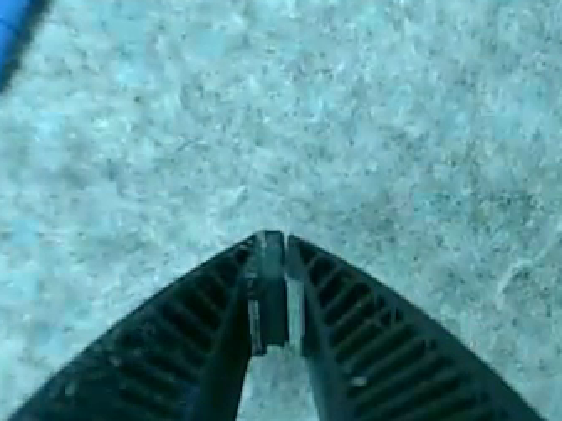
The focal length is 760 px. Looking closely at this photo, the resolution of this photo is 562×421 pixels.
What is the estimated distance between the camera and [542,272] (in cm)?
14.5

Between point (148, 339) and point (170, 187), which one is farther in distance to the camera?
point (170, 187)

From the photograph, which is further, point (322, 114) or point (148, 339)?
point (322, 114)

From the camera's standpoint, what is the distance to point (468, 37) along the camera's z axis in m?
0.140

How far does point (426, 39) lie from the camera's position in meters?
0.140

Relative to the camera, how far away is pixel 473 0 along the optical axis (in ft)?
0.458

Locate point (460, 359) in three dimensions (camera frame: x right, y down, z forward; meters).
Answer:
(0.022, 0.019, 0.097)

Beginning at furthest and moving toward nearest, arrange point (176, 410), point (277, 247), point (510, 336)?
point (510, 336)
point (277, 247)
point (176, 410)

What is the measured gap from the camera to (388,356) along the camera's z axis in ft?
0.326

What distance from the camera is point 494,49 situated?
0.141 metres

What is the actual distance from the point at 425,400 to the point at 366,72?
6.8cm

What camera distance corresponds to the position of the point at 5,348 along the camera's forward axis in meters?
0.142

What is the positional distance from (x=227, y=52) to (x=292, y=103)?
1.5 cm

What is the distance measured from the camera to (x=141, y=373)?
0.322ft

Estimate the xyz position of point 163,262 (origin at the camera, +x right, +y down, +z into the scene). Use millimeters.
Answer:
(-21, 9, 142)

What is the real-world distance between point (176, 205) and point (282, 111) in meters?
0.026

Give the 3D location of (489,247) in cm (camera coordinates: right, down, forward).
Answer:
(3.9, 0.7, 14.4)

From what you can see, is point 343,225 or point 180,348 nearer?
point 180,348

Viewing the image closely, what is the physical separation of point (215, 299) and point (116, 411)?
0.091ft

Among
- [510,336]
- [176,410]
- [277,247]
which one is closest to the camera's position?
[176,410]

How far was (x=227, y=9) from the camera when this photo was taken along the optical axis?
138mm

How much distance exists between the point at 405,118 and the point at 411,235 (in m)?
0.022

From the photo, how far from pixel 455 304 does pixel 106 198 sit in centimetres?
6.8
